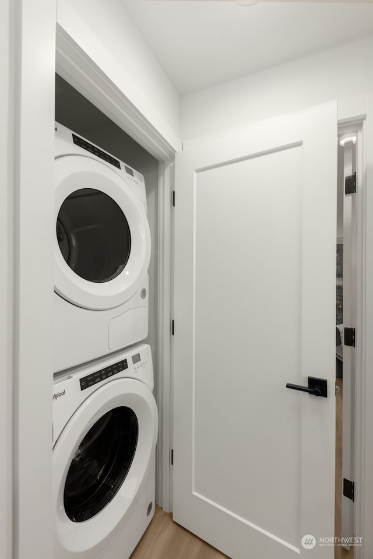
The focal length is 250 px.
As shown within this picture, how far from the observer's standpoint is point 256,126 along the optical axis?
3.89 feet

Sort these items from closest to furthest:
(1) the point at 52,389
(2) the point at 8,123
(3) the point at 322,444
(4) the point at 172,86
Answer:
1. (2) the point at 8,123
2. (1) the point at 52,389
3. (3) the point at 322,444
4. (4) the point at 172,86

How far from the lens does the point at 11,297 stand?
0.54m

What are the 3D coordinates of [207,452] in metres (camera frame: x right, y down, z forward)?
(0.11, 0.88, 1.26)

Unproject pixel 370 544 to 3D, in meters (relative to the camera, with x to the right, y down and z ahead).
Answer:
(0.75, 1.08, 1.01)

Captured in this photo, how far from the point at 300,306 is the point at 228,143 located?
84cm

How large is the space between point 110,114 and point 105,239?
52 cm

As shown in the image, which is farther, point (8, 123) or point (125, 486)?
point (125, 486)

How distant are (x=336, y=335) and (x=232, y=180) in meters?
0.84

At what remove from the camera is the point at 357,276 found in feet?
3.55

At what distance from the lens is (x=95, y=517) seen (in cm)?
96

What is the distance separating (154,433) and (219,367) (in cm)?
44

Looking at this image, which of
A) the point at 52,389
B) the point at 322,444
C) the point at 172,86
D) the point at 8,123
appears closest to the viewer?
the point at 8,123

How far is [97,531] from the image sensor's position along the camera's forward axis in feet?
3.00

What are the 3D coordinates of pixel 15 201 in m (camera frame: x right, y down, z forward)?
(-0.38, -0.17, 0.54)

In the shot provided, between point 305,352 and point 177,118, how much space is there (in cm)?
141

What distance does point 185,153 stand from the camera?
4.42 ft

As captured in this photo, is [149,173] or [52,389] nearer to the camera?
[52,389]

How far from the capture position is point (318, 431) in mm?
997

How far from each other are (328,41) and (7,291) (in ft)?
5.20

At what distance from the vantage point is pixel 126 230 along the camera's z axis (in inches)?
46.9

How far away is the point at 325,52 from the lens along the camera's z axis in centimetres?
113

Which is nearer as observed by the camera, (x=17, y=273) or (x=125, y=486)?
(x=17, y=273)
